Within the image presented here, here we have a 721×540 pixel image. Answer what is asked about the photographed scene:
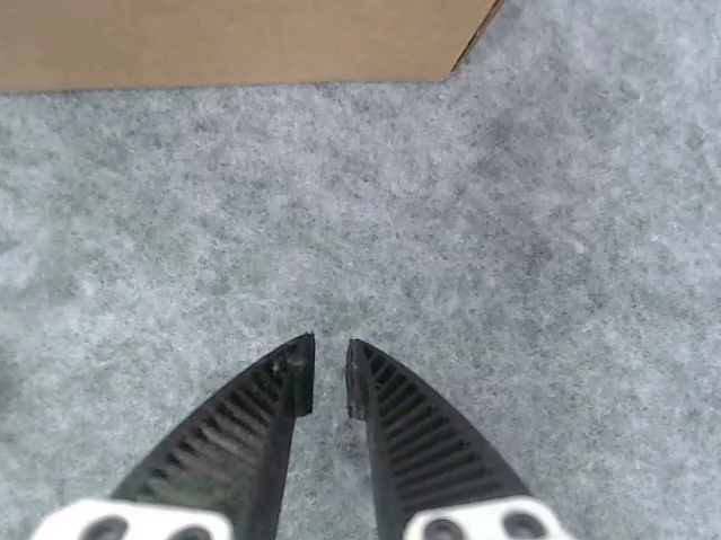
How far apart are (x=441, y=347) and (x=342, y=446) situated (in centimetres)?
4.6

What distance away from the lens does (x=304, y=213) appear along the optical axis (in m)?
0.17

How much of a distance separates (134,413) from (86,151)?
86mm

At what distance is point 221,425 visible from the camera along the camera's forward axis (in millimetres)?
101

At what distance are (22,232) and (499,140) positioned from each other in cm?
16.3

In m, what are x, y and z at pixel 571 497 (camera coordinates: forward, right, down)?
(0.174, 0.071, 0.076)

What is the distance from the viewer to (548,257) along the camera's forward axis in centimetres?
18.2

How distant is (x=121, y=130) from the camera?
6.72 inches

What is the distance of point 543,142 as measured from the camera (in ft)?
0.61

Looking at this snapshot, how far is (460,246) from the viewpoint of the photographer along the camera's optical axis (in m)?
0.18

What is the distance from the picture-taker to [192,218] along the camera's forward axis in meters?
0.17

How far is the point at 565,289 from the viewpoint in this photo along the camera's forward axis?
0.18 meters

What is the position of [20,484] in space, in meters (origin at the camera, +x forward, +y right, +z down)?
(0.154, -0.103, 0.065)

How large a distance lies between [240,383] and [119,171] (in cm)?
9.5

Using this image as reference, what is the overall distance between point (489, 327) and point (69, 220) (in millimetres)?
143

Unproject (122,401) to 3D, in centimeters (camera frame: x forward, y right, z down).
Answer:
(15.9, -7.4, 4.1)

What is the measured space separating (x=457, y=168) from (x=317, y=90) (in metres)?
0.06

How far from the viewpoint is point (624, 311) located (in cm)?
18.2
